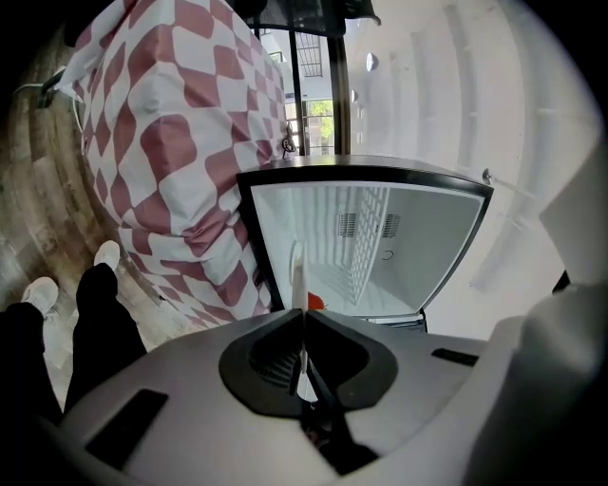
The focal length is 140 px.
Seen from the camera, pixel (421,269) lies at a depth of 341 millimeters.
Along the optical axis, pixel (222,165) is offset behind pixel (179,204) by 59 millimeters.
Between pixel (418,235) and pixel (409,168), the one lying at greater depth is pixel (418,235).
Measured from the camera, pixel (358,277) sits behind pixel (189,132) by 274 millimeters.
The distance separating pixel (222,165) and pixel (418,235) is roughly 499 millimeters.
